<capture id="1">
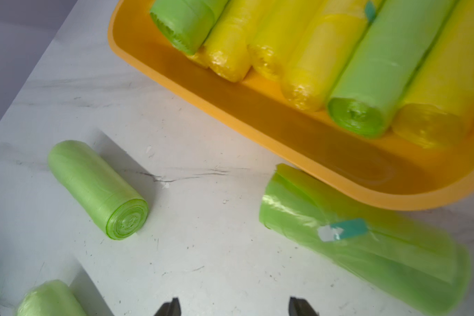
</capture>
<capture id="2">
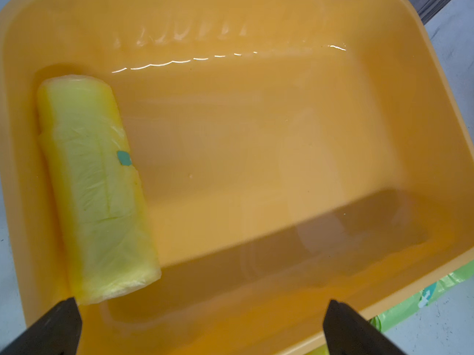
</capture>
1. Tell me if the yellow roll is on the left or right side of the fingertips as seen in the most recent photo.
Left
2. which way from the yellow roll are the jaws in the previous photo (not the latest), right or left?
Left
